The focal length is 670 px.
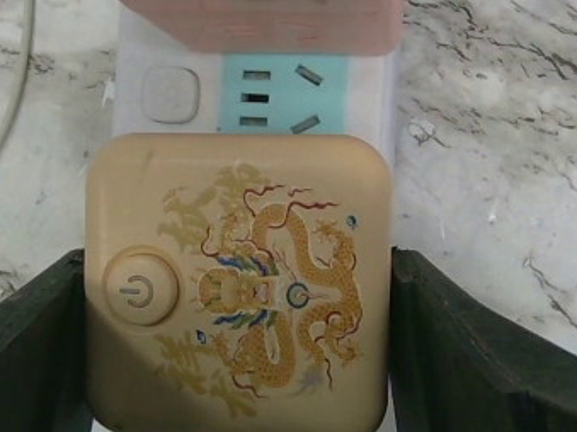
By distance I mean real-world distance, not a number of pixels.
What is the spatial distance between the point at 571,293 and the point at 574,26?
7.7cm

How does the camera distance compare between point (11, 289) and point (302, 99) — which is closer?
point (302, 99)

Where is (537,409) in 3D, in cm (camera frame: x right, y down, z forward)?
(2.4, 1.8, 6.5)

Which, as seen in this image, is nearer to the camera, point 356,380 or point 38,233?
point 356,380

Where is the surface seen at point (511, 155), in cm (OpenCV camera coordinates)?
(6.5, -1.8, 19.5)

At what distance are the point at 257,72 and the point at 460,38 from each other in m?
0.07

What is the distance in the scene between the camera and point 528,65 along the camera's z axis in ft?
0.63

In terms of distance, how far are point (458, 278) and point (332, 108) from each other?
69mm

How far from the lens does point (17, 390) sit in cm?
9.5

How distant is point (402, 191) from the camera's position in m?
0.20

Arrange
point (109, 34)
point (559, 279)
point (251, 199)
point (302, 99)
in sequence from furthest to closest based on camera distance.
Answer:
point (109, 34), point (559, 279), point (302, 99), point (251, 199)

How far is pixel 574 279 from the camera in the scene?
0.19 m

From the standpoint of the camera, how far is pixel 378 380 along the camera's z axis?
11.8 cm

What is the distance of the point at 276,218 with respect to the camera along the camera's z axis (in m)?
0.12

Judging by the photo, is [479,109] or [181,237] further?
[479,109]

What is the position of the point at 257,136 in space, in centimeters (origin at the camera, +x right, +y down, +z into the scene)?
(-0.5, -1.4, 11.8)

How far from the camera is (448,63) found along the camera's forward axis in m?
0.20

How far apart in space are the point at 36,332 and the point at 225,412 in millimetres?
36

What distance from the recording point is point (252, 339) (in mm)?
117

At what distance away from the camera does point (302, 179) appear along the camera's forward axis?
11.5 centimetres

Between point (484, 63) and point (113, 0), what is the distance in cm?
12.1

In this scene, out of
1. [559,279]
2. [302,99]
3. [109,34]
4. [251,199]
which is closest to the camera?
[251,199]
